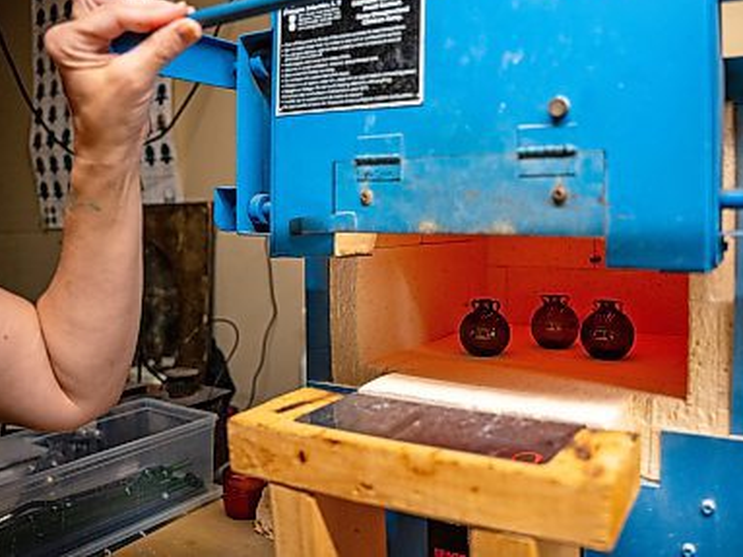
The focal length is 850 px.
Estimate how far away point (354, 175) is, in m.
0.996
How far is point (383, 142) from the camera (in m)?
0.977
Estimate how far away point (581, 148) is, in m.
0.884
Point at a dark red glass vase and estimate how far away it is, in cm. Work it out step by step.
Location: (484, 328)
Opposite edges: (484, 299), (484, 356)
Size in the image = 356 - 299 = 57 px
Actual size ≈ 8.1 cm
Depth = focal length · actual size / size in the image = 850 · 8.1 / 57 = 120.8 cm
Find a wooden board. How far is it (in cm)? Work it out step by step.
Location: (447, 474)
Opposite edges: (229, 439), (633, 501)
Size in the image = √((633 - 229)² + (501 - 439)²) = 409 px
Actual size ≈ 39.6 cm
Depth = focal length · actual size / size in the image = 850 · 39.6 / 409 = 82.3 cm
